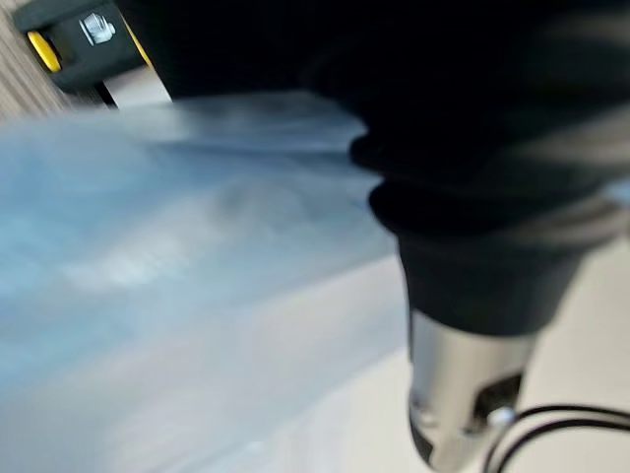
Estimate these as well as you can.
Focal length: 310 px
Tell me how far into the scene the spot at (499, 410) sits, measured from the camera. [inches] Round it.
4 inches

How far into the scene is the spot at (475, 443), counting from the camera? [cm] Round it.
13 centimeters

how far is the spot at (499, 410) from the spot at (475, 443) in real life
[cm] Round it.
2 centimeters

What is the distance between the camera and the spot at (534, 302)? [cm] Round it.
9 centimeters

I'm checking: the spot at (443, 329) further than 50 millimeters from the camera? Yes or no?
Yes

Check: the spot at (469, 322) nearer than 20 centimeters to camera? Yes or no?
Yes

